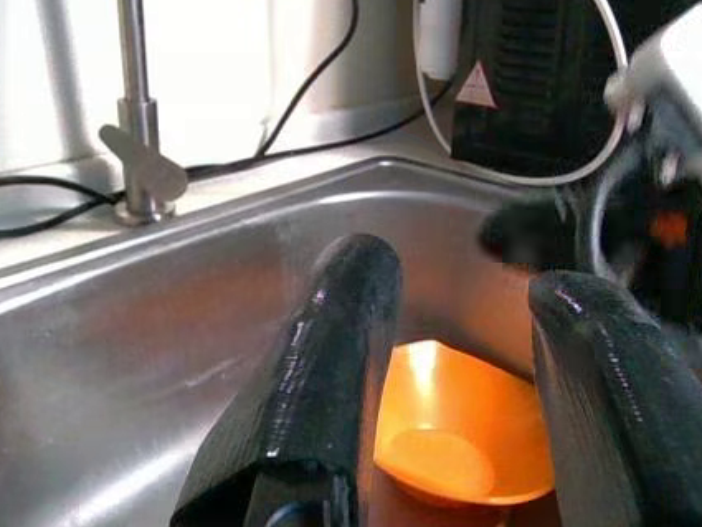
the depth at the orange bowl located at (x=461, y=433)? approx. 58.3 cm
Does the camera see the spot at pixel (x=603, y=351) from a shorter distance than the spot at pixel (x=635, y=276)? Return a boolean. true
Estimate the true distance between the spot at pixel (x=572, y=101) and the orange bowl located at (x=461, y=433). approx. 31.5 cm
